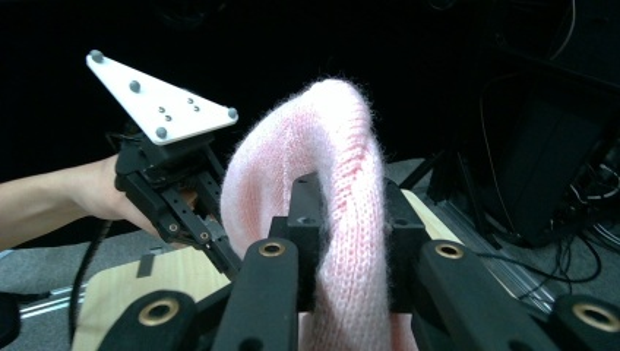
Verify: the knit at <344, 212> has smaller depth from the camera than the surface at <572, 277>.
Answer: Yep
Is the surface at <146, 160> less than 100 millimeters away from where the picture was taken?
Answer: Nope
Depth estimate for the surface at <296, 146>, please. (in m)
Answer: Around 0.097 meters
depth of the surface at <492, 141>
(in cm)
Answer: Around 138.4 centimeters
